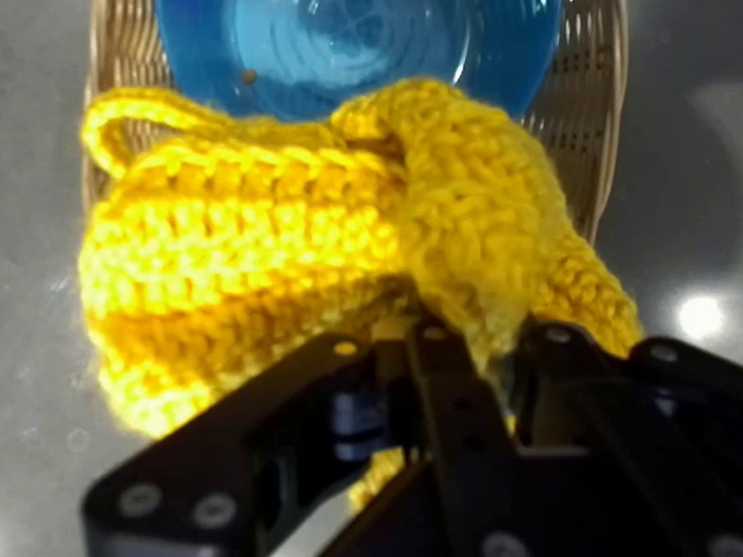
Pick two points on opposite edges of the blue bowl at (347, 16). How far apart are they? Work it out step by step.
True size ≈ 14.0 cm
Opposite edges: (158, 25), (559, 25)
Size in the image = 559 - 158 = 401 px
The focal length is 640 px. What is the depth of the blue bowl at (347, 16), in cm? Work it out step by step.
Depth = focal length × true size / size in the image = 640 × 14.0 / 401 = 22.3 cm
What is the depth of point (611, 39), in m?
0.238
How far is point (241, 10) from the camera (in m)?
0.230
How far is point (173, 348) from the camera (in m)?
0.147
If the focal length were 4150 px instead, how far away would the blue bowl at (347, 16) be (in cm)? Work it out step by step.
Depth = focal length × true size / size in the image = 4150 × 14.0 / 401 = 144.9 cm
